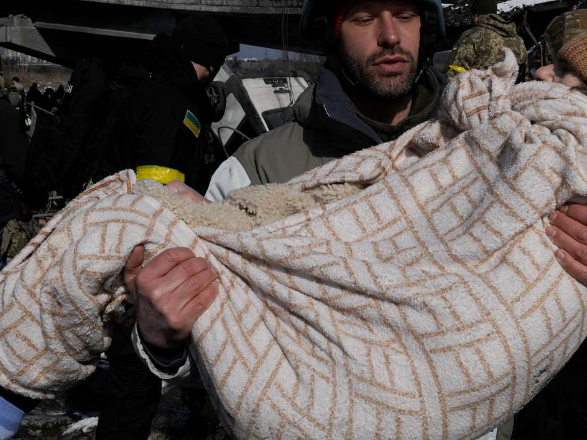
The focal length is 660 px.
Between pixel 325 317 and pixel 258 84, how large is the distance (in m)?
7.43

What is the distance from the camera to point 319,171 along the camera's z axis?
2.02m

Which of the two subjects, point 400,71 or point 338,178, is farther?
point 400,71

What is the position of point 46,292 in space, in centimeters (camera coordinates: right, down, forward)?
(-67, 20, 186)

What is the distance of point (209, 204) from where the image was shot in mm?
1971

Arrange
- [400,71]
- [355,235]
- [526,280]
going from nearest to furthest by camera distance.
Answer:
[526,280]
[355,235]
[400,71]

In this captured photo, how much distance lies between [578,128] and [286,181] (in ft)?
3.61

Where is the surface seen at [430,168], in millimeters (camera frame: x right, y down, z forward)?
(377, -142, 1791)

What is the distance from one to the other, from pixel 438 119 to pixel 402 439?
92 centimetres

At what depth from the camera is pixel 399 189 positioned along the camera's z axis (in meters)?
1.80

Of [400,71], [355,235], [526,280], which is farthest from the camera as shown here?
[400,71]

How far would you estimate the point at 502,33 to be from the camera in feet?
18.2

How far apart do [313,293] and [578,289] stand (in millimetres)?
637

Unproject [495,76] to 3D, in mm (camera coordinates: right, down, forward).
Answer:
(572, -408, 1829)

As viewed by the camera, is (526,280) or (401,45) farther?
(401,45)

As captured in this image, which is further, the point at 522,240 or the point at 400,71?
the point at 400,71

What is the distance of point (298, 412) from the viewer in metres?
1.54

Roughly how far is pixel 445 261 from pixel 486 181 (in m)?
0.25

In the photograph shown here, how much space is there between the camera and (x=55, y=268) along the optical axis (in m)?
1.85

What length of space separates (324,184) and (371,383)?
67 centimetres

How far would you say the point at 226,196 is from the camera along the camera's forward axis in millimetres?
2373

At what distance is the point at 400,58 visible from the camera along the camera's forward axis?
8.04 feet

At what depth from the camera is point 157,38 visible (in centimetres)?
472
